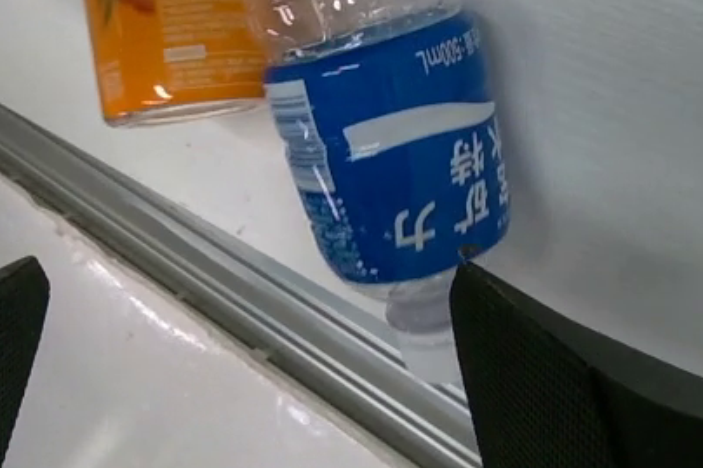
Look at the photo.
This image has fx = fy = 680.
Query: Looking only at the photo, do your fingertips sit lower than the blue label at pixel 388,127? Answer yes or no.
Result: yes
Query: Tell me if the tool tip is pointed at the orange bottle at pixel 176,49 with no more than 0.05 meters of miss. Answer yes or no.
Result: yes
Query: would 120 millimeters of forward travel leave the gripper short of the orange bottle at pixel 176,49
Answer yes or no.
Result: no
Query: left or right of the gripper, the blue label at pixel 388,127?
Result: right
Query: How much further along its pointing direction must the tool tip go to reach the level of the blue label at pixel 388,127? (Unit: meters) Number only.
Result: 0.048
